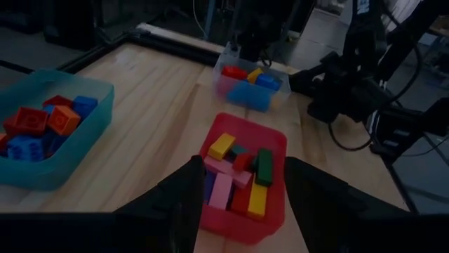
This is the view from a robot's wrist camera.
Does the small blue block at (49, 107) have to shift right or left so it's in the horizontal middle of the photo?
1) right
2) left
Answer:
1
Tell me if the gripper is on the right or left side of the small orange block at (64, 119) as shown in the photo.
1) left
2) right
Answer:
2
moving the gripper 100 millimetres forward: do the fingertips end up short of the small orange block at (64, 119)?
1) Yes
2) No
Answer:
1
